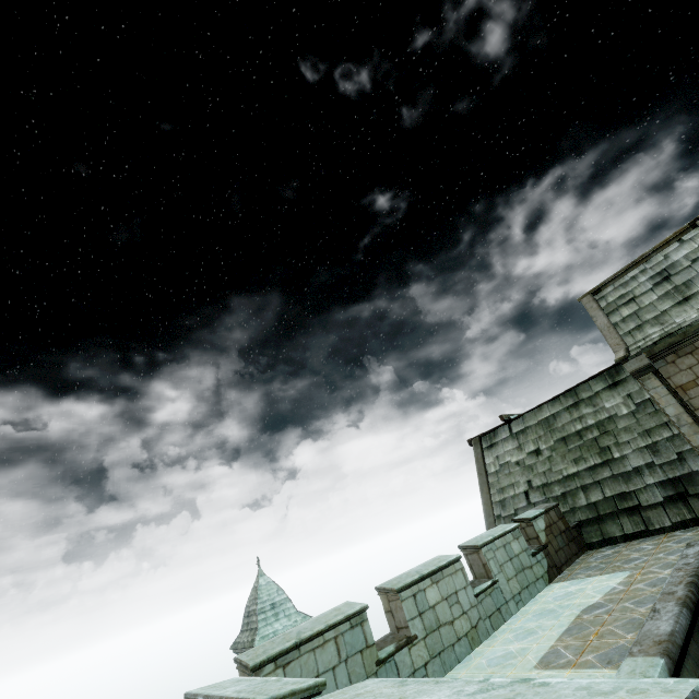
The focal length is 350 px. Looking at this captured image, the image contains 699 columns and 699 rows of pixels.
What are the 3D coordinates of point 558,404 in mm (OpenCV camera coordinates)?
(9612, 2535, 16062)

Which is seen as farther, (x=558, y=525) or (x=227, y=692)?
(x=558, y=525)

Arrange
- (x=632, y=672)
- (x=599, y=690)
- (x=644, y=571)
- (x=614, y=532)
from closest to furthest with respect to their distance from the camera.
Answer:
1. (x=599, y=690)
2. (x=632, y=672)
3. (x=644, y=571)
4. (x=614, y=532)

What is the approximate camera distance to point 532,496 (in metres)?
14.9

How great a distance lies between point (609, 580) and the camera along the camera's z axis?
8.55 meters

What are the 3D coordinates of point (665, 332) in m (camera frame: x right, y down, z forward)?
(9.67, -0.52, 10.69)

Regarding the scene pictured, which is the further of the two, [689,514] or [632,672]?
[689,514]

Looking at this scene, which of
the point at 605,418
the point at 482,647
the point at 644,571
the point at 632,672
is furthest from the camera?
the point at 605,418

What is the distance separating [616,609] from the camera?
6.85 m

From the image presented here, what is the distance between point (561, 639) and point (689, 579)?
277cm

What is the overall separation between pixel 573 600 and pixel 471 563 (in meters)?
2.35

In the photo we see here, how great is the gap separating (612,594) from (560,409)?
9.45m

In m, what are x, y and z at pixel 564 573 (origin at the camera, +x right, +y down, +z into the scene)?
(6.47, 6.77, 10.54)

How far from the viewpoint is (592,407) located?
14648 millimetres

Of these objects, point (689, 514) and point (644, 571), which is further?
point (689, 514)

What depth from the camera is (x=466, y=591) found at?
8.30 meters

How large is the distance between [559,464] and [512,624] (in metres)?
8.29

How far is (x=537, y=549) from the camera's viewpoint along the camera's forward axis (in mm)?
10672

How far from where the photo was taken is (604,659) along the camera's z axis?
5.36m

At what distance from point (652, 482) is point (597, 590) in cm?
559

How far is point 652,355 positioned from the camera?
35.4 ft

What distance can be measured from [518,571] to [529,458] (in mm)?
7303

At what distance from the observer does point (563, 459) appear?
14.6 metres
